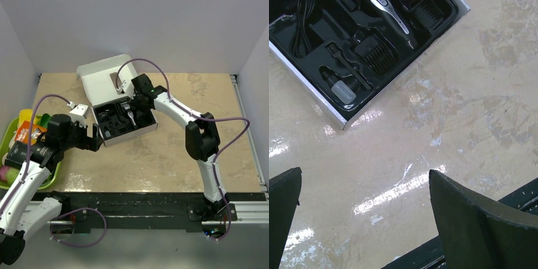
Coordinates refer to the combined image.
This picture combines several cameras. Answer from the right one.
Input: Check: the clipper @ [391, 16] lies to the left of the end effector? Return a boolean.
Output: False
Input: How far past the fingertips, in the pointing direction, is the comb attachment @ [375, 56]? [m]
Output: 0.211 meters
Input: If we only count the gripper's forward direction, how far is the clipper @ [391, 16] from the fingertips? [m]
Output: 0.266 meters
